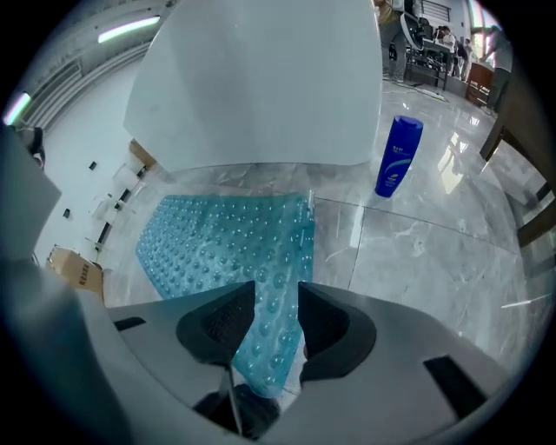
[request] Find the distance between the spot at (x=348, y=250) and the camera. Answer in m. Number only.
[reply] 0.227
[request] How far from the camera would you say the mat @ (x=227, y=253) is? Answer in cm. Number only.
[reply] 29.8
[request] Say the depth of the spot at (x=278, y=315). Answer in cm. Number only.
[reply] 19.7
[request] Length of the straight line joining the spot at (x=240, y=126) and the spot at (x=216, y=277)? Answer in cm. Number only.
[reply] 42.7
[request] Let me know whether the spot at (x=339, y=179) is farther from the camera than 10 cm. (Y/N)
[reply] Y.
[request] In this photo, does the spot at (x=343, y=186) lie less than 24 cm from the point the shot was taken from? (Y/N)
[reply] N.
